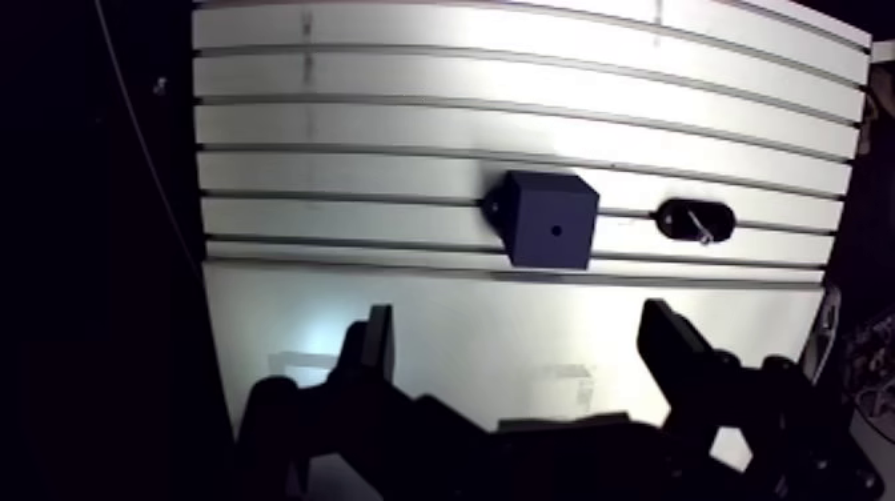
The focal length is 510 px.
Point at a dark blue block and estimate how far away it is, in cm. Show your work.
Position in the image: (549, 223)
Edge pixels: (535, 267), (541, 172)
Apparent size = √((541 − 535)² + (267 − 172)²) = 95 px
Actual size ≈ 9.2 cm
Distance = focal length × actual size / apparent size = 510 × 9.2 / 95 = 49.4 cm
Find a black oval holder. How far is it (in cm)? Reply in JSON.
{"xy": [694, 223], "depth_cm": 50.0}
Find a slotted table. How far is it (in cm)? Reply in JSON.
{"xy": [398, 119], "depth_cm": 48.1}
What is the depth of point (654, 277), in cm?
55.0
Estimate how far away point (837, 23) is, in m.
0.422
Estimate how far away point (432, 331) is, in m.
0.562
